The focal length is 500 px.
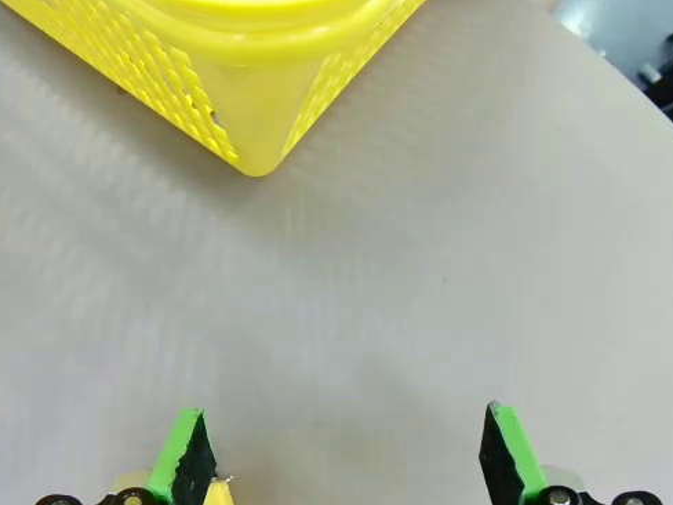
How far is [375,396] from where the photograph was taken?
25.0cm

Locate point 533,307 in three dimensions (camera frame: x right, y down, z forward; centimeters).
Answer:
(11.2, 3.1, 27.1)

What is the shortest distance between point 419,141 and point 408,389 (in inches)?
5.50

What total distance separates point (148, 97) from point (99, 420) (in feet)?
0.548

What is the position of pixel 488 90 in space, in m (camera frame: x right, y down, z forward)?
(0.096, -0.103, 0.298)

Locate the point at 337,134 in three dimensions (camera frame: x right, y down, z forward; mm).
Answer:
(0, -66, 278)

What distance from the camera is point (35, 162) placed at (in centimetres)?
25.3

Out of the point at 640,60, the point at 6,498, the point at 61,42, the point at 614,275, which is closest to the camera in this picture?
the point at 6,498

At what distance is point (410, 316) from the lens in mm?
261

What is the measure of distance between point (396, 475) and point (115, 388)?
15.2 centimetres

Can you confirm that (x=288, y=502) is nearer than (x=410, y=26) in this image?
Yes

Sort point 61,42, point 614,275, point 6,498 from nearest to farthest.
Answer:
1. point 6,498
2. point 61,42
3. point 614,275

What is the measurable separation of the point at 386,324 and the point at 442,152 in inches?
4.14

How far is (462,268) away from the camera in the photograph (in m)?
0.270

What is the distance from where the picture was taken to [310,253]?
0.859 feet

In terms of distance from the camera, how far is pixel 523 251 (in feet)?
0.911

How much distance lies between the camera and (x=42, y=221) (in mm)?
247

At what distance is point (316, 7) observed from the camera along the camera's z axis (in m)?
0.075

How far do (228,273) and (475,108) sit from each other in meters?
0.177

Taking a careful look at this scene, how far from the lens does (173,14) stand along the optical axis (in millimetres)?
80

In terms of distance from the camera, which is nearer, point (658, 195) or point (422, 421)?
point (422, 421)

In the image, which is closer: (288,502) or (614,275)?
(288,502)

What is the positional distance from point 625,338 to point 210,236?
25.5 centimetres
